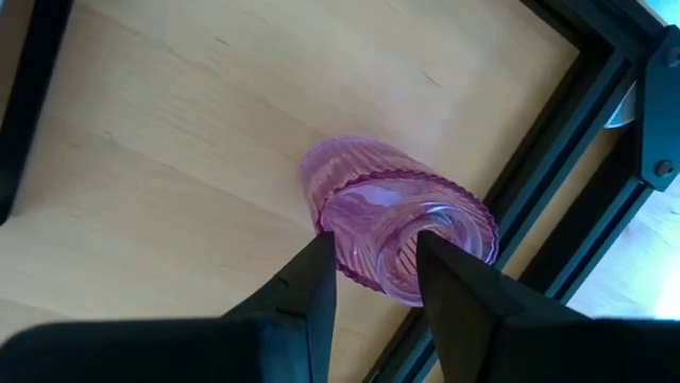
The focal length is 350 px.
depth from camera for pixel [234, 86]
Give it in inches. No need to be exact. 6
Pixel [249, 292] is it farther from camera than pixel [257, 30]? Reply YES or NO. YES
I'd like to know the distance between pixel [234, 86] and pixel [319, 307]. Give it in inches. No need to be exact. 5
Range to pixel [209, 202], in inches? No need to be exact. 7
